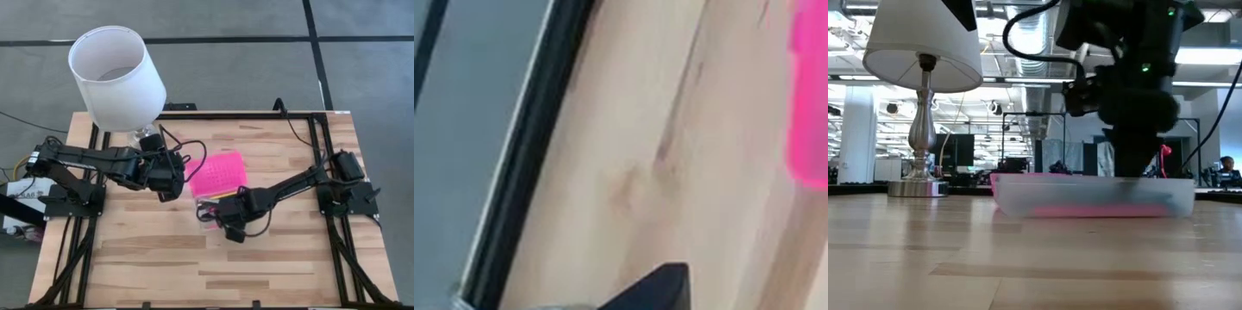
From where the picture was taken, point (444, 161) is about 189.0cm away.
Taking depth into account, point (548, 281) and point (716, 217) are 14.0cm apart.
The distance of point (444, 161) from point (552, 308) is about 151.0cm.
